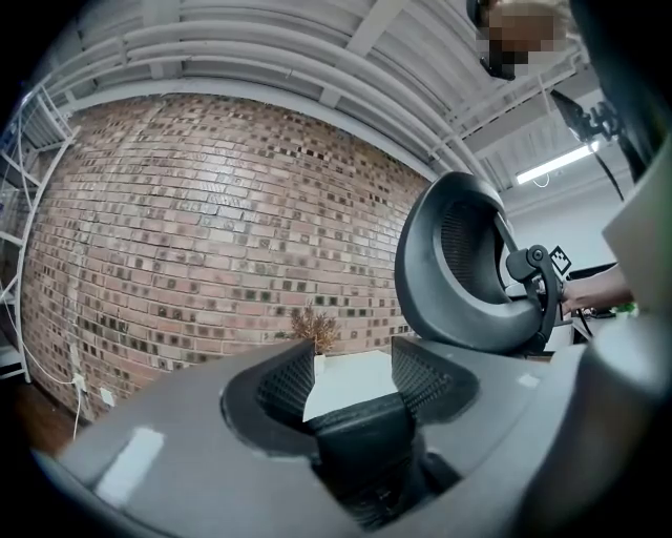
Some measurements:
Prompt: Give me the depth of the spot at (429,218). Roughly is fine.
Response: 9 centimeters

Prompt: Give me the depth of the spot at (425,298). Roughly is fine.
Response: 8 centimeters

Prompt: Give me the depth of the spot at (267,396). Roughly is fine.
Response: 5 centimeters

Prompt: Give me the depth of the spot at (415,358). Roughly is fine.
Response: 7 centimeters

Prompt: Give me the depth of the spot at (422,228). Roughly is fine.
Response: 9 centimeters

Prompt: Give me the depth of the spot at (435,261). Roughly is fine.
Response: 9 centimeters

